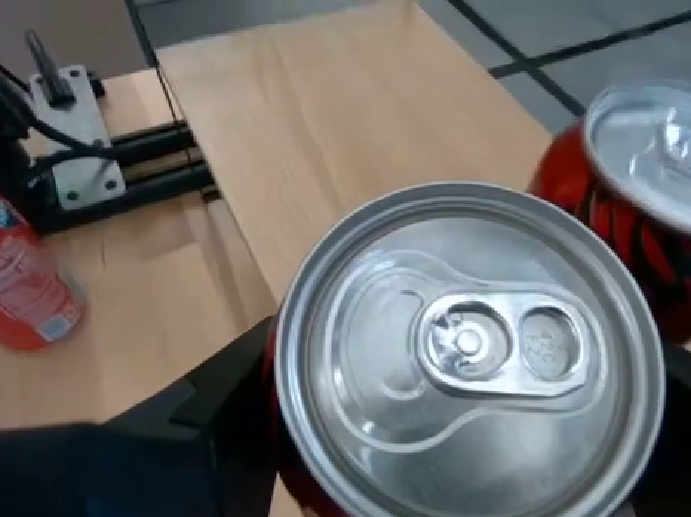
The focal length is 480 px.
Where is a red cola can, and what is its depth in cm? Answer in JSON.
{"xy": [464, 362], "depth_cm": 7.6}
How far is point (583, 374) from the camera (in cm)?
7.6
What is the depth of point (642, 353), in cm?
7.6
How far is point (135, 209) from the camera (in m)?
0.428
